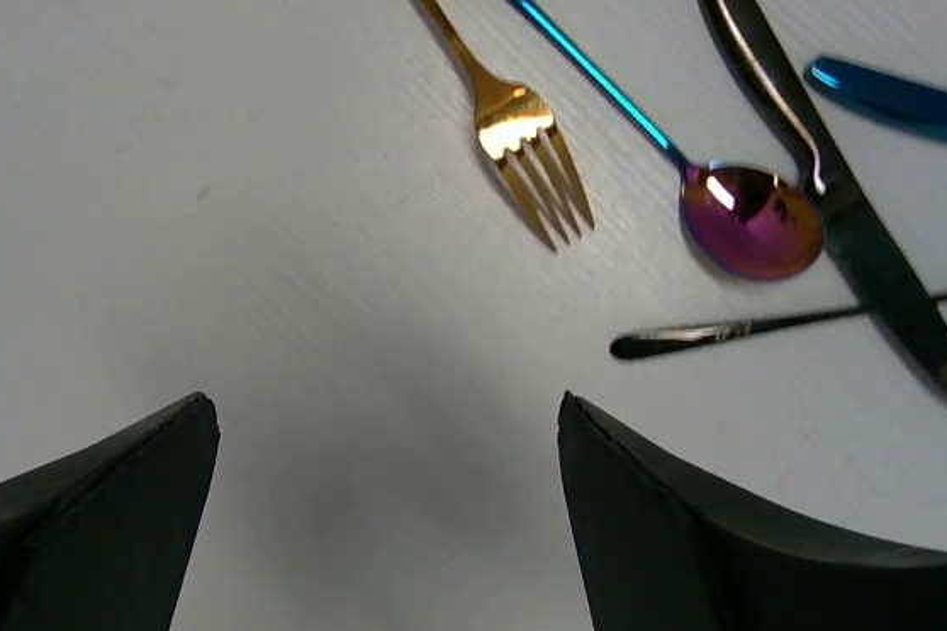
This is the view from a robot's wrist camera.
Prompt: What's the approach distance from the fingertips to the dark utensil handle at [750, 50]? Report lengths in mm. Answer in JSON.
Response: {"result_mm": 160}

Prompt: How long is a straight line from the fingertips to the gold fork? Report lengths in mm. Answer in JSON.
Response: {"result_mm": 144}

Prompt: Is the dark utensil handle at [750, 50] further left than the gripper is? Answer in JSON.
Response: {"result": false}

